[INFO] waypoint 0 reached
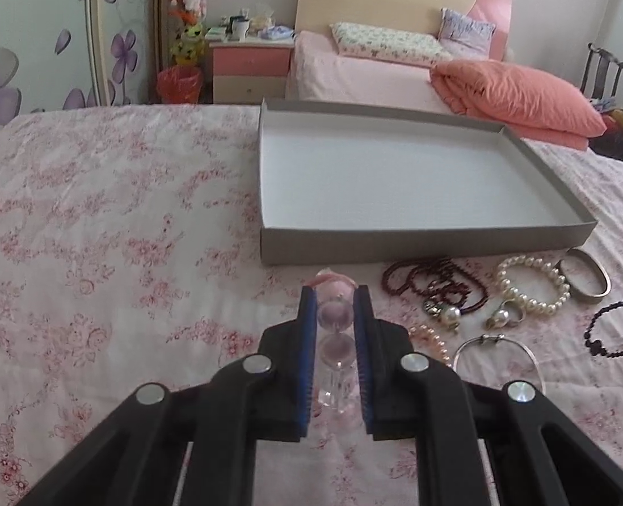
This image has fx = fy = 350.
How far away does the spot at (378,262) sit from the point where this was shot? approx. 9.8 inches
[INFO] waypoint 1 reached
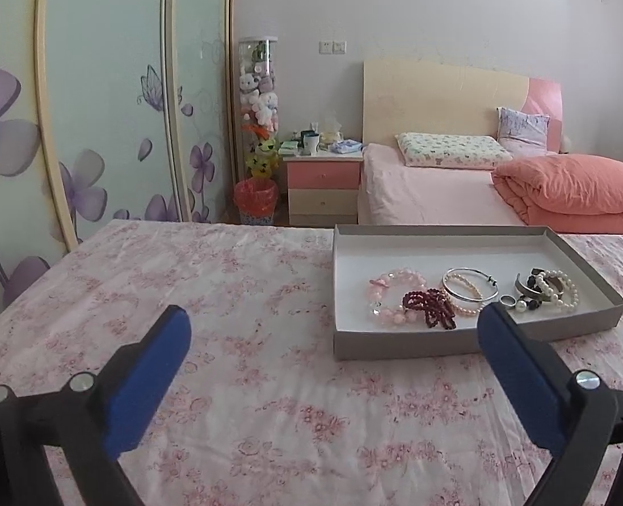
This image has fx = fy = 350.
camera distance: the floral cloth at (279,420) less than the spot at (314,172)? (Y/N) Y
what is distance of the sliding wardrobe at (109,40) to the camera approx. 34.2 inches
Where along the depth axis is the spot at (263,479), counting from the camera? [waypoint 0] approx. 5.7 inches
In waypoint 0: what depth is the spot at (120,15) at approx. 46.1 inches
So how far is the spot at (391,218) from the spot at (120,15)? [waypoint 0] approx. 66.8 inches
